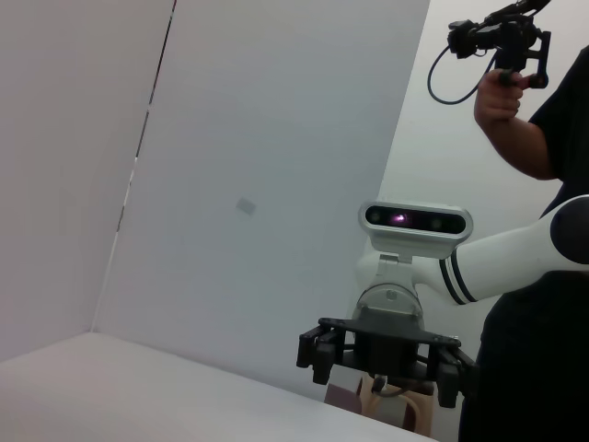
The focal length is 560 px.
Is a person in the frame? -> Yes.
